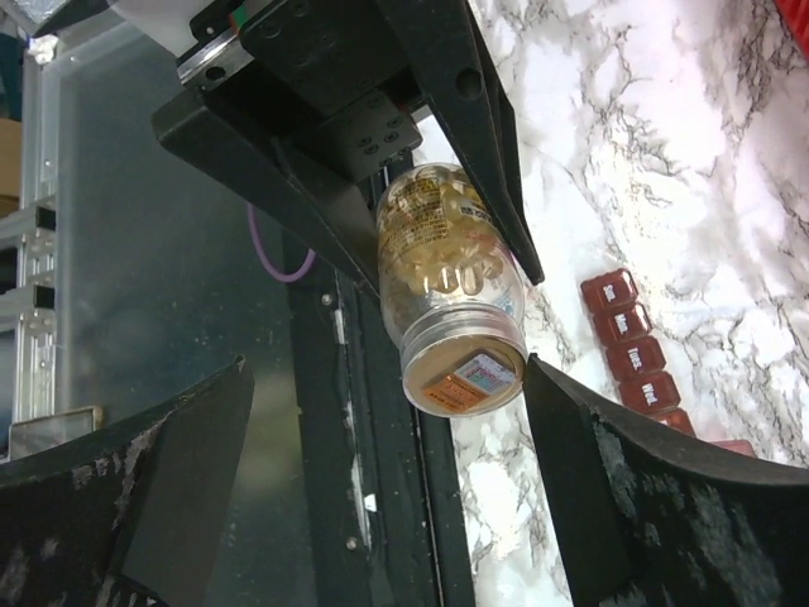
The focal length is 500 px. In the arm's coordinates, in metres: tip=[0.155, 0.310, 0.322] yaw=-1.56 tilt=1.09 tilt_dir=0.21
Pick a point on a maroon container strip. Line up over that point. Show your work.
Maroon container strip: pixel (632, 339)
Where the gripper would land: (392, 372)
Offset right in the picture: about 0.083 m
Offset up in the picture: about 0.034 m
Picture right, in the arm's axes = (cos(yaw), sin(yaw)) = (cos(-1.56), sin(-1.56)) = (0.011, -1.000)
Picture up, in the arm's axes = (-sin(yaw), cos(yaw)) = (1.000, 0.011)
Move = offset right * picture right + offset up * picture up = 0.083 * (0.011, -1.000) + 0.034 * (1.000, 0.011) = (0.035, -0.083) m
New position = tip + move = (0.155, 0.310) + (0.035, -0.083) = (0.190, 0.227) m
Distance to move = sqrt(0.035^2 + (-0.083)^2) = 0.090 m
Lined up before moving (within 0.02 m)? 0.090 >= 0.02, so no
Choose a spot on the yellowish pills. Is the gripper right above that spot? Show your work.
Yellowish pills: pixel (443, 272)
Where the gripper would land: (392, 372)
Offset right in the picture: about 0.014 m
Offset up in the picture: about 0.032 m
Picture right, in the arm's axes = (cos(yaw), sin(yaw)) = (cos(-1.56), sin(-1.56)) = (0.011, -1.000)
Picture up, in the arm's axes = (-sin(yaw), cos(yaw)) = (1.000, 0.011)
Move = offset right * picture right + offset up * picture up = 0.014 * (0.011, -1.000) + 0.032 * (1.000, 0.011) = (0.032, -0.014) m
New position = tip + move = (0.155, 0.310) + (0.032, -0.014) = (0.187, 0.296) m
Distance to move = sqrt(0.032^2 + (-0.014)^2) = 0.035 m
Lined up (within 0.02 m)? 0.035 >= 0.02, so no
